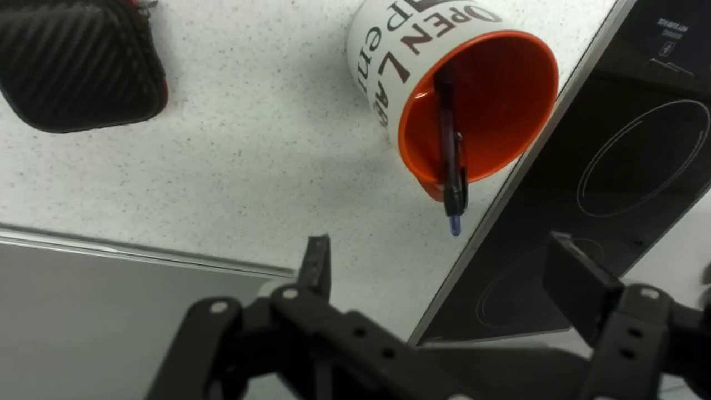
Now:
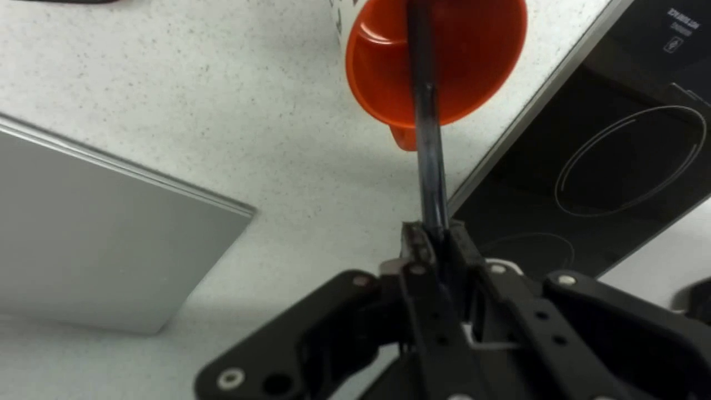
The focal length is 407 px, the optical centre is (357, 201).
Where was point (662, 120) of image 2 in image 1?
[668, 116]
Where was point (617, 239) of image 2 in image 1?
[642, 230]
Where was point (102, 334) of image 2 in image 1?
out of view
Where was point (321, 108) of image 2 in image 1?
[349, 167]
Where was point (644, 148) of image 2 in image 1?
[654, 143]
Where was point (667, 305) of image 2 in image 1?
[698, 281]
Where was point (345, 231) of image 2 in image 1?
[382, 274]
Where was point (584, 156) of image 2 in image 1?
[599, 161]
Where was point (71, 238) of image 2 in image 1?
[125, 334]
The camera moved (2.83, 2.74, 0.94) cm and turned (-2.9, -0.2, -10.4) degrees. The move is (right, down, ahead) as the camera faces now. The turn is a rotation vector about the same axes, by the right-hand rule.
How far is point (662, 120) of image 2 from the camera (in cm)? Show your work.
Match in image 1: (668, 116)
Lens distortion: small
With the camera's turn undone = (668, 116) rotated by (2.9, 0.2, 10.4) degrees = (685, 153)
Shift in y = 153 - 120 = 33 px
Pixels from centre = 153 - 201 = -48 px
Depth = (focal length × move down - pixels from centre × move ahead) / shift = (407 × 2.74 - (-48) × 0.94) / 33 = (1115.18 - (-45.12)) / 33 = 1160.3 / 33 = 35.2 cm
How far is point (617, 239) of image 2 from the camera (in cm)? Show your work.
Match in image 1: (642, 230)
Lens distortion: small
With the camera's turn undone = (642, 230) rotated by (2.9, 0.2, 10.4) degrees = (635, 260)
Shift in y = 260 - 239 = 21 px
Pixels from centre = 260 - 201 = 59 px
Depth = (focal length × move down - pixels from centre × move ahead) / shift = (407 × 2.74 - 59 × 0.94) / 21 = (1115.18 - 55.46) / 21 = 1059.72 / 21 = 50.5 cm
